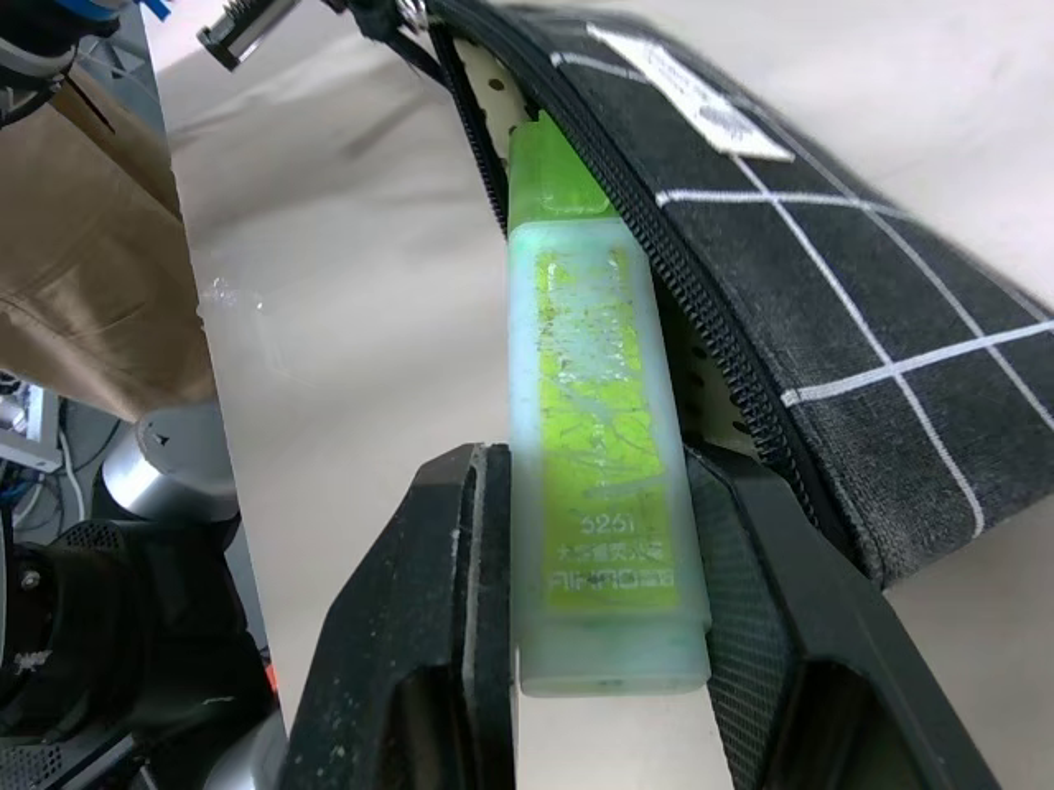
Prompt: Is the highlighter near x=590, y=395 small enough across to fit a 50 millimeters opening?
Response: Yes.

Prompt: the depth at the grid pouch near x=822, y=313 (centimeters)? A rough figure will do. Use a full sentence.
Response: Looking through the camera, the grid pouch near x=822, y=313 is about 11 centimeters away.

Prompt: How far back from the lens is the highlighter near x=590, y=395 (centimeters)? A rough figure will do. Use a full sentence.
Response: Relative to the camera, the highlighter near x=590, y=395 sits at a depth of 9 centimeters.

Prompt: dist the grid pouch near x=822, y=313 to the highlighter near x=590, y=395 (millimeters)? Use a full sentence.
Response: The 3D distance between the grid pouch near x=822, y=313 and the highlighter near x=590, y=395 comes to 50 millimeters.

